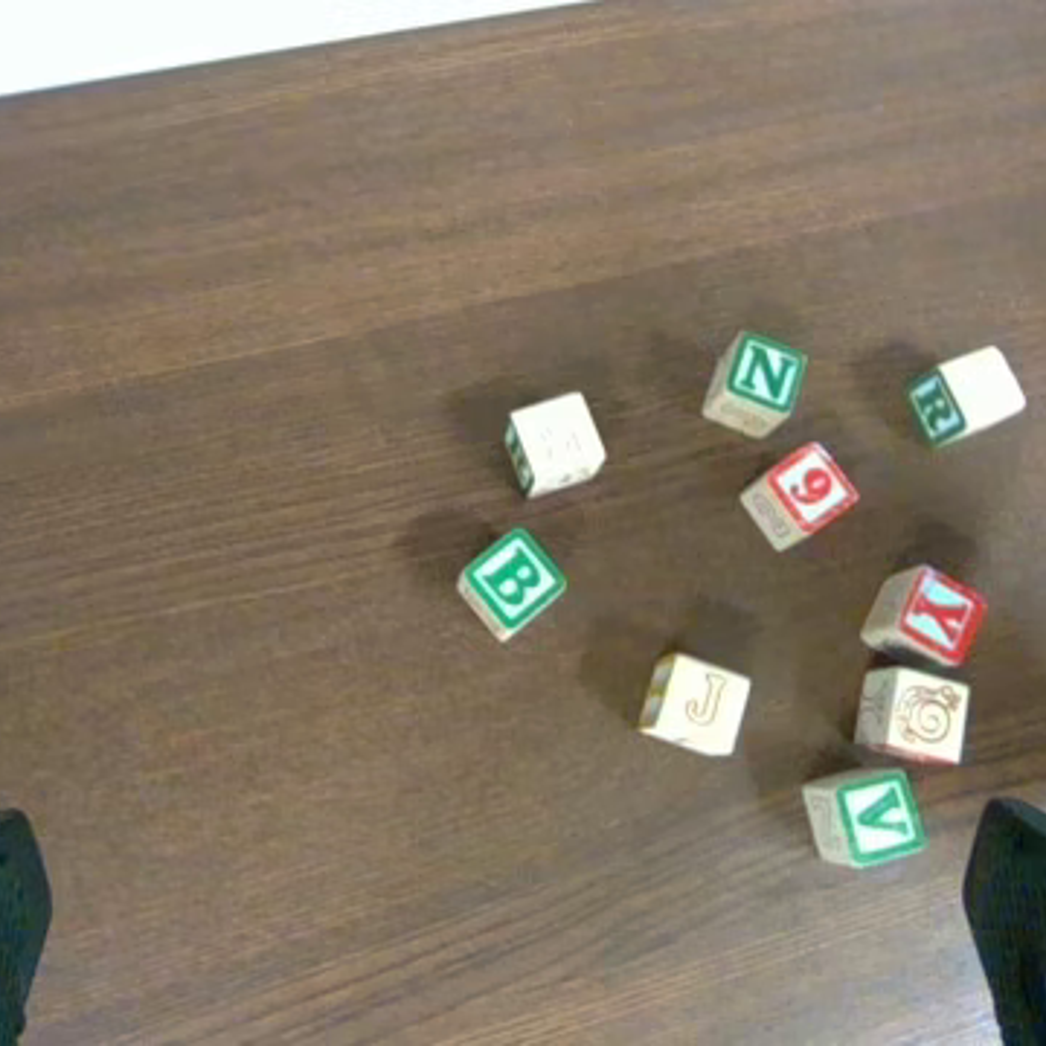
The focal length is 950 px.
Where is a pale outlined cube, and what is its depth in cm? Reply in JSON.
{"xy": [695, 692], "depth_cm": 35.8}
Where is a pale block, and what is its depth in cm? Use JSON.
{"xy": [913, 707], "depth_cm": 36.6}
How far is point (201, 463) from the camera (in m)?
0.39
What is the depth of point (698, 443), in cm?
41.9
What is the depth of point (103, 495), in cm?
38.4
